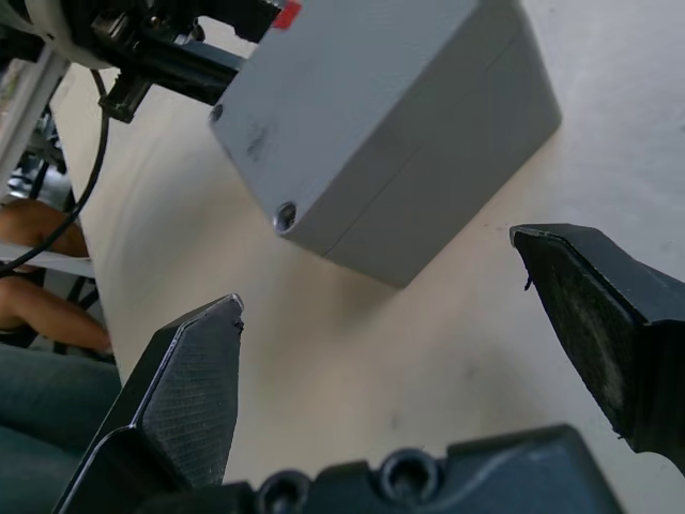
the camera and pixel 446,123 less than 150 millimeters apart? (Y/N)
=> Y
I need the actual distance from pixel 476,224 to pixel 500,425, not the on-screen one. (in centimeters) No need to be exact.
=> It comes to 6 centimeters.
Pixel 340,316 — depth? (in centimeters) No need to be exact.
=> Approximately 16 centimeters.
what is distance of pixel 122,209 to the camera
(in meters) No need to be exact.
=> Maybe 0.32 meters.
